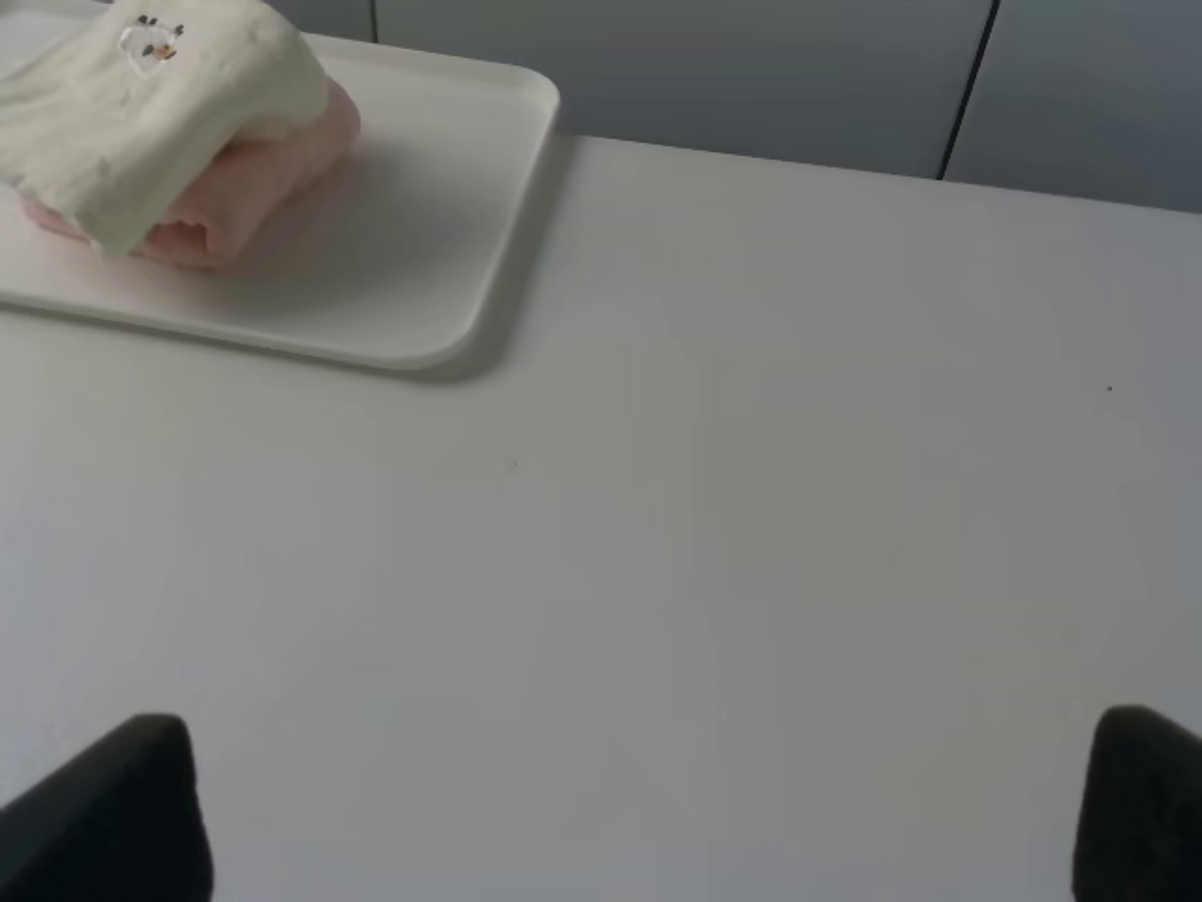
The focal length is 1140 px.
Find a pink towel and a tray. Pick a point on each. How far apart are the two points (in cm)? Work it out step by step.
Pink towel: at (201, 233), depth ≈ 55.3 cm
Tray: at (372, 273), depth ≈ 57.7 cm
Gap across the image ≈ 7.8 cm
Depth gap = 57.7 − 55.3 = 2.4 cm
Distance = √(gap across the image² + depth gap²) = √(7.8² + 2.4²) = 8.2 cm
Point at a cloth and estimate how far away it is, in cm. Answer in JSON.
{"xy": [123, 111], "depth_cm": 52.9}
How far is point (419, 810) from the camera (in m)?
0.38
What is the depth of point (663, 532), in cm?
47.3
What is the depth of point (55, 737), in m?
0.39
